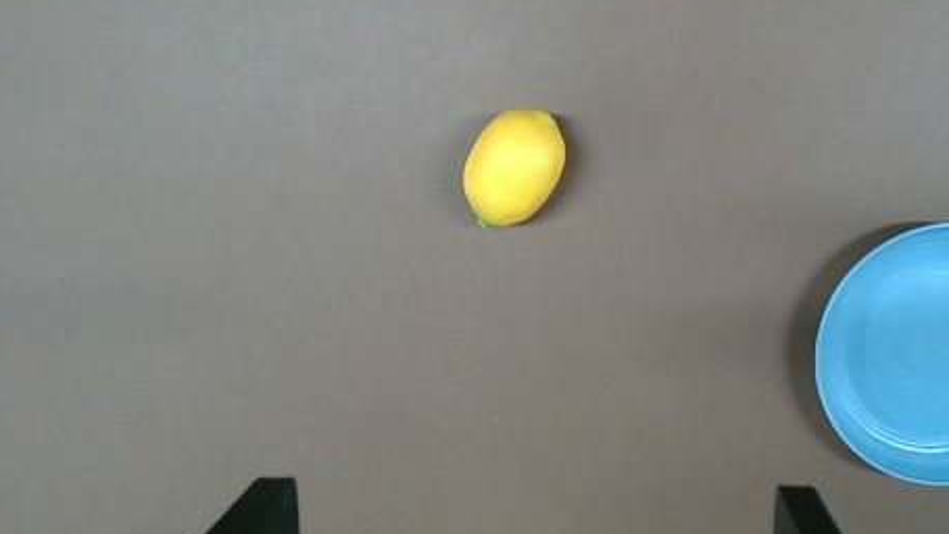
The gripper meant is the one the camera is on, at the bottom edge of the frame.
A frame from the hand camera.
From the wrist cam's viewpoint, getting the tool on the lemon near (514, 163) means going up.
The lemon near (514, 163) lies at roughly fifty-four centimetres from the camera.
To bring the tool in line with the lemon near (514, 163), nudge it left.
